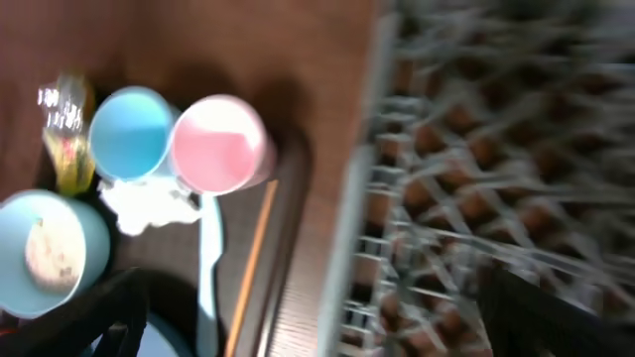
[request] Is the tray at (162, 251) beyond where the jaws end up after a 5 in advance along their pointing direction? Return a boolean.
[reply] True
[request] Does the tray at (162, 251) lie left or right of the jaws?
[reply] Left
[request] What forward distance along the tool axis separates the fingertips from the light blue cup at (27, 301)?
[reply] Around 0.167 m
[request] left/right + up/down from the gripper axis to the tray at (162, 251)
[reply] Left: 0.162 m, down: 0.141 m
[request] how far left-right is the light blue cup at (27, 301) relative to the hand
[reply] Left: 0.291 m
